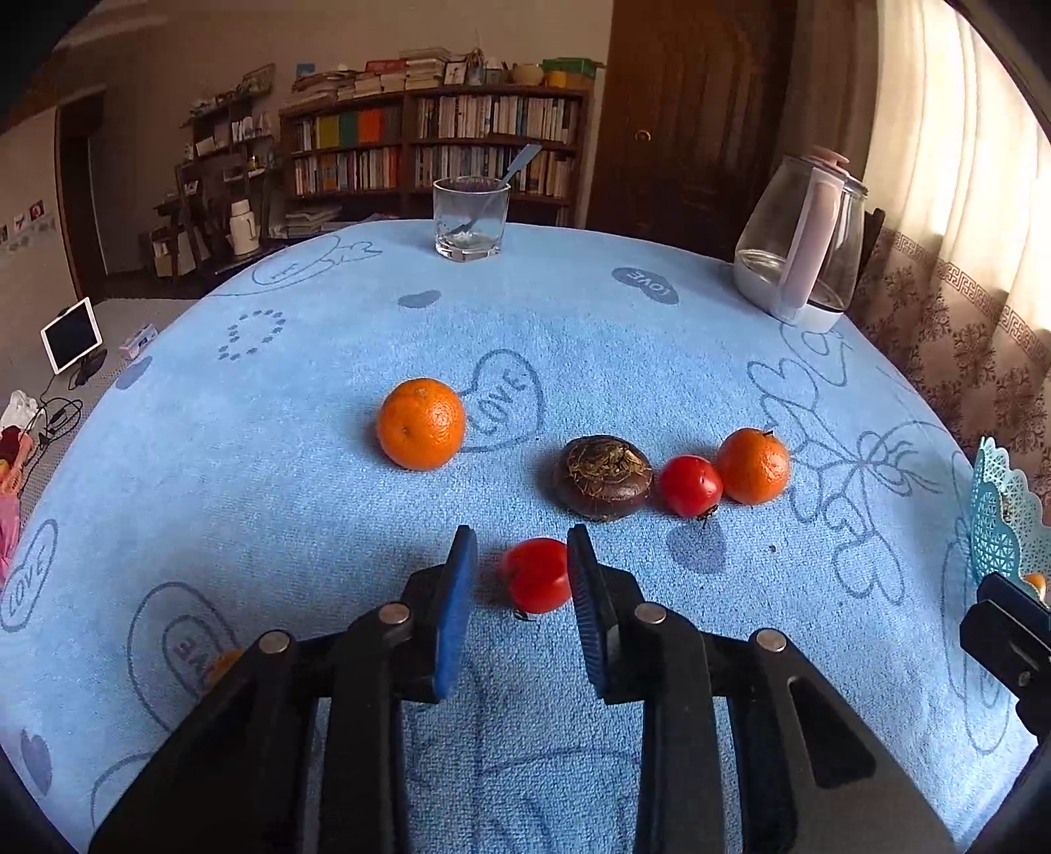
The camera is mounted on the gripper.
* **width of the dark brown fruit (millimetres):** 41
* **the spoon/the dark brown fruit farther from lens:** spoon
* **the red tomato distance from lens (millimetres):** 126
